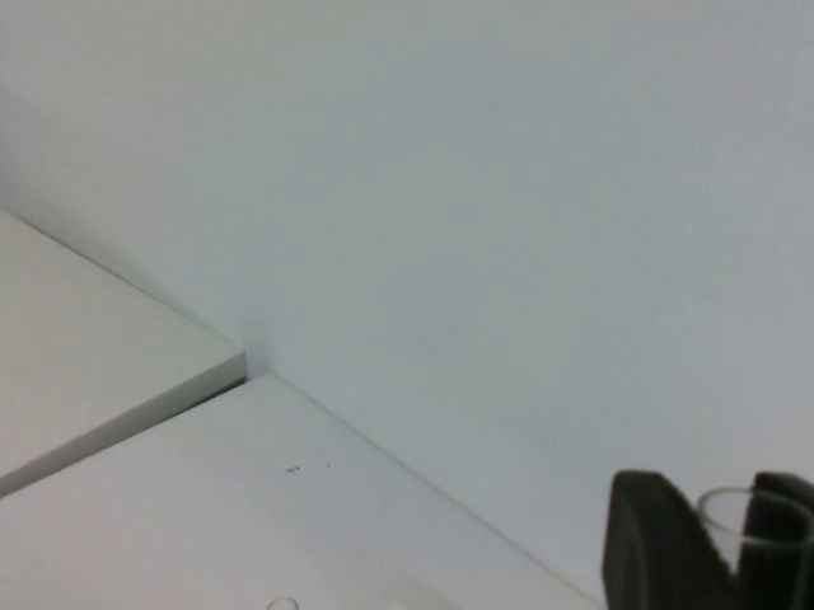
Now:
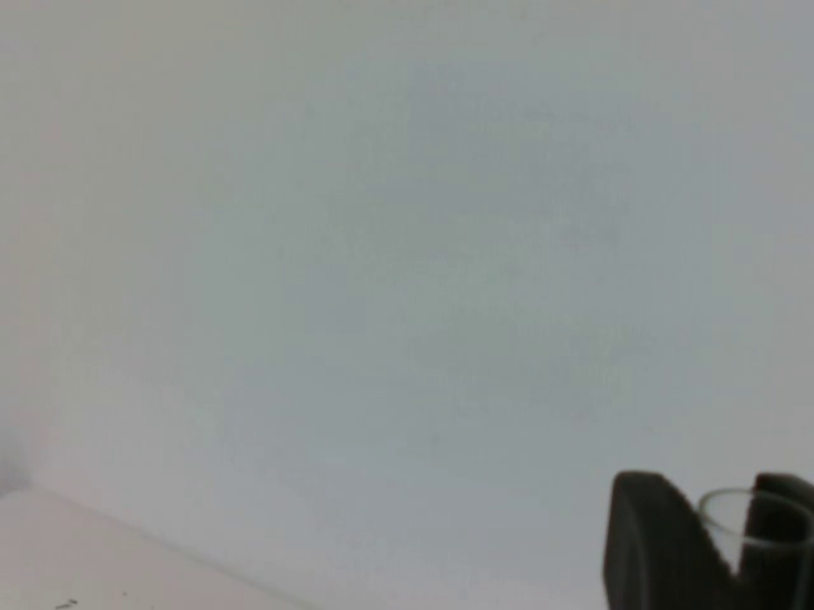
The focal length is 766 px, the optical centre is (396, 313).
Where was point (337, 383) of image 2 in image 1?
[490, 381]
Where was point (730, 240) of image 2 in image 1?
[745, 370]
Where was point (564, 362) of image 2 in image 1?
[634, 412]
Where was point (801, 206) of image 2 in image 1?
[793, 363]
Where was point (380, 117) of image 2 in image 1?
[521, 231]
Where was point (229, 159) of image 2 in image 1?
[426, 228]
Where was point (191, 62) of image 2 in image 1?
[404, 162]
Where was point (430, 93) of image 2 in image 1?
[553, 225]
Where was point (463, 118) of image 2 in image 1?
[574, 246]
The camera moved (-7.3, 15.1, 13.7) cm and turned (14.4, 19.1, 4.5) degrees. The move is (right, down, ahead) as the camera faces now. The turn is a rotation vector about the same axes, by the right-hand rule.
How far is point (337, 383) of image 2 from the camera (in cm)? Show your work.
Match in image 1: (490, 381)
Lens distortion: small
Corrected for the turn = (490, 381) rotated by (-14.4, -19.1, -4.5) degrees = (242, 590)
Parallax in y = 590 - 383 = 207 px
Pixels from centre = 590 - 313 = 277 px
Depth = (focal length · move down - pixels from centre · move ahead) / parallax = (766 · 15.1 - 277 · 13.7) / 207 = (11566.6 - 3794.9) / 207 = 7771.7 / 207 = 37.5 cm
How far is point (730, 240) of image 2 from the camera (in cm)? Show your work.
Match in image 1: (745, 370)
Lens distortion: small
Corrected for the turn = (745, 370) rotated by (-14.4, -19.1, -4.5) degrees = (487, 541)
Parallax in y = 541 - 240 = 301 px
Pixels from centre = 541 - 313 = 228 px
Depth = (focal length · move down - pixels from centre · move ahead) / parallax = (766 · 15.1 - 228 · 13.7) / 301 = (11566.6 - 3123.6) / 301 = 8443 / 301 = 28.0 cm
